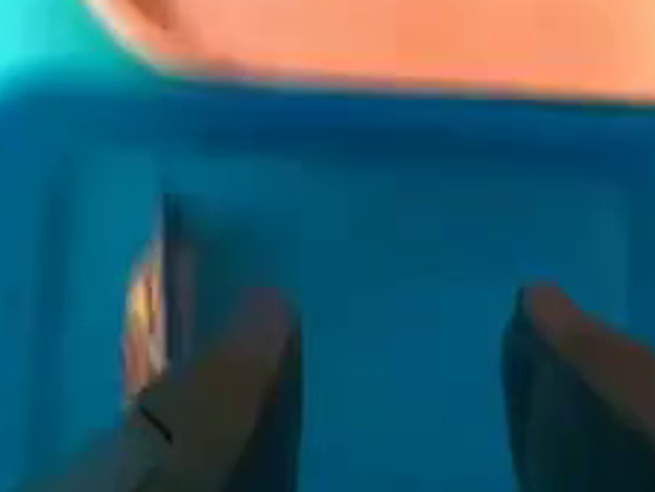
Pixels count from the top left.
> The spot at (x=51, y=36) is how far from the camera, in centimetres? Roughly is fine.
26 centimetres
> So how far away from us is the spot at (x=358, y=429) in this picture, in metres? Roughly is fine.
0.28 metres
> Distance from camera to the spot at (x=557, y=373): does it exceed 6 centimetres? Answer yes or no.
yes
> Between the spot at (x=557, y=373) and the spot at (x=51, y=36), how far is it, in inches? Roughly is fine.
8 inches
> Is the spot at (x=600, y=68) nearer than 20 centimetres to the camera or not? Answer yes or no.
no
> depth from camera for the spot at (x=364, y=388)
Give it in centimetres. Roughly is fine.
28 centimetres
